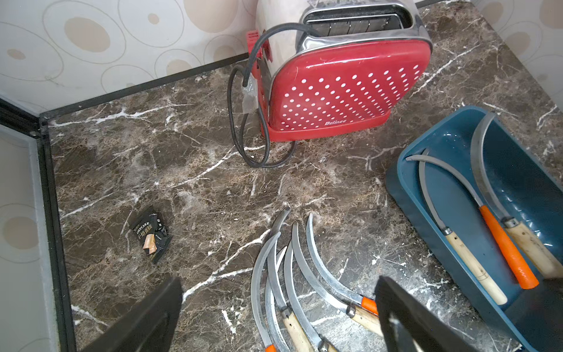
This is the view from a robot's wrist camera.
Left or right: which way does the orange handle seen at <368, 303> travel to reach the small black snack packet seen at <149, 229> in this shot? left
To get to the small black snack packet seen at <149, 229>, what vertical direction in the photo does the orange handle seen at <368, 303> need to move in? up
